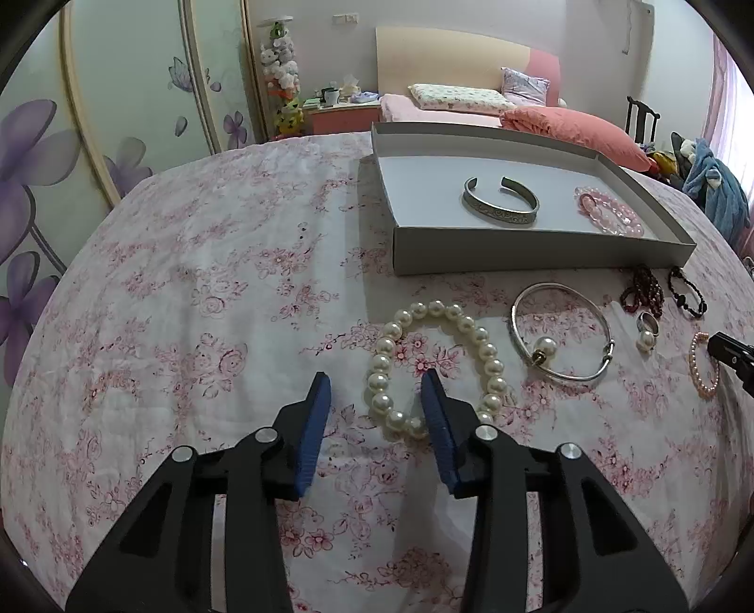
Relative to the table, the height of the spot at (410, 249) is 21 mm.
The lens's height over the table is 122 mm.
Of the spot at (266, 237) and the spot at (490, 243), the spot at (490, 243) is higher.
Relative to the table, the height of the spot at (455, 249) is 21 mm.
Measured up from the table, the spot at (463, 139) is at 16 mm.
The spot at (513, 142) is 19 mm above the table.
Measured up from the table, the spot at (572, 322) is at 0 mm.
